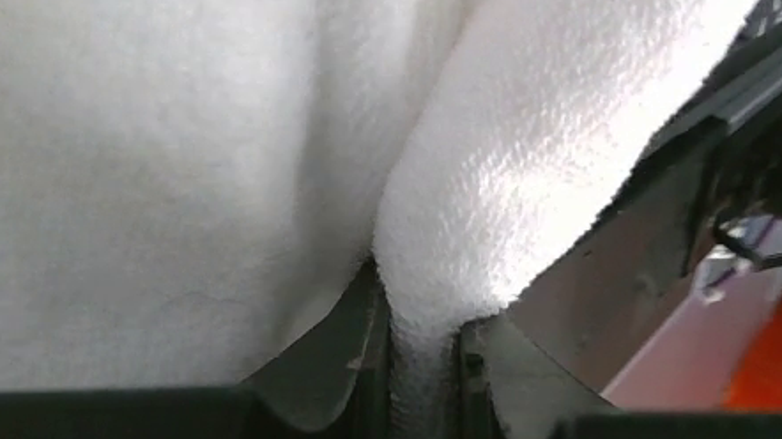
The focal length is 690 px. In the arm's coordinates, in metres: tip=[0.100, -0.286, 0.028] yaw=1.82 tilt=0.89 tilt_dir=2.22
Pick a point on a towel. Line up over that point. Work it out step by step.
Towel: pixel (223, 29)
Where the gripper would land: (361, 245)
Error right in the image: about -0.026 m
Error up in the image: about 0.058 m
Image right, in the arm's axes = (cos(yaw), sin(yaw)) = (cos(1.82), sin(1.82)) = (-0.247, 0.969)
Image up, in the arm's axes = (-sin(yaw), cos(yaw)) = (-0.969, -0.247)
Move = error right * image right + error up * image up = -0.026 * (-0.247, 0.969) + 0.058 * (-0.969, -0.247) = (-0.050, -0.040) m
Target = tip + move = (0.100, -0.286) + (-0.050, -0.040) = (0.050, -0.326) m
Distance to move = sqrt((-0.050)^2 + (-0.040)^2) = 0.064 m
Lined up before moving (within 0.02 m)? 0.064 >= 0.02, so no
